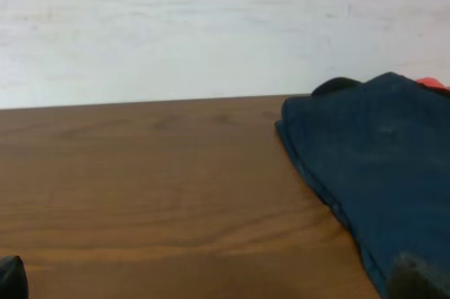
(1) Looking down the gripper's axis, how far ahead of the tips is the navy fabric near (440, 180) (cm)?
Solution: Still 25.5cm.
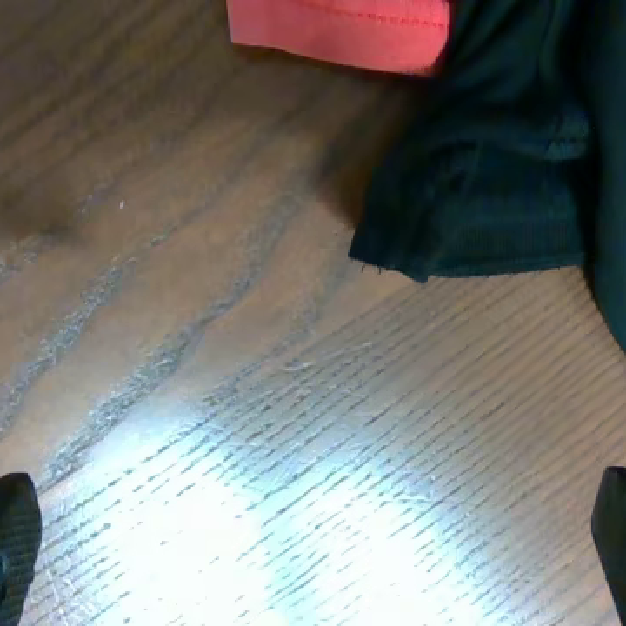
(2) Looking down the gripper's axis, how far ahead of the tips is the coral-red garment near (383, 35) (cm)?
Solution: Still 8.5cm.
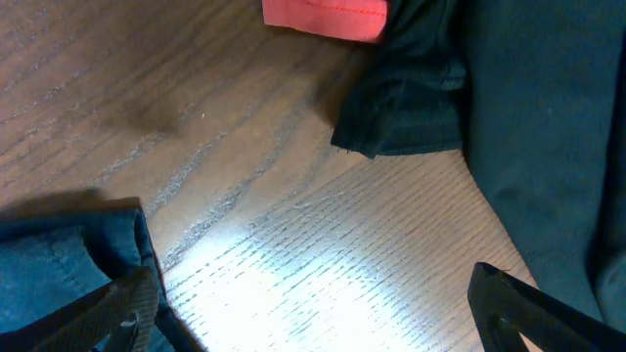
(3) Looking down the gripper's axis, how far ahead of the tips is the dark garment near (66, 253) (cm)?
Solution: Still 4.3cm.
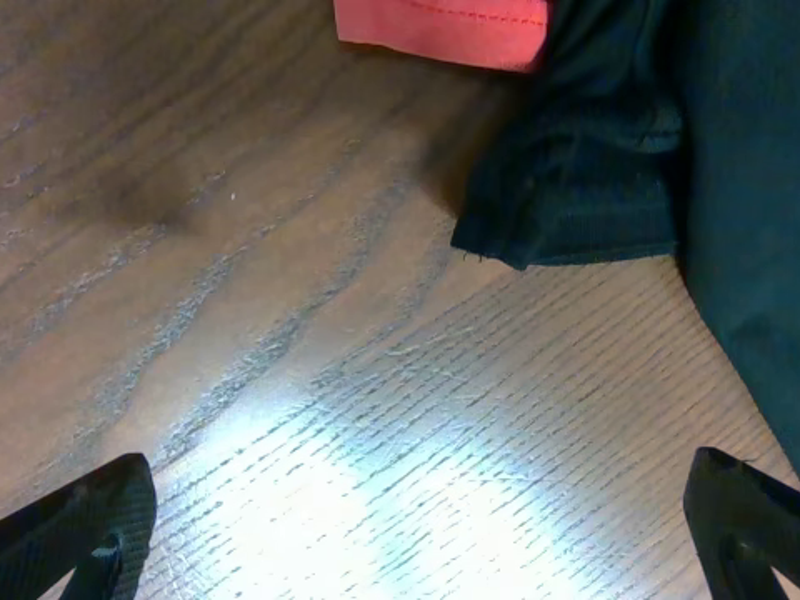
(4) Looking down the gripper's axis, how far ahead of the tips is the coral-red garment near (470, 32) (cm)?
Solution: Still 8.4cm.
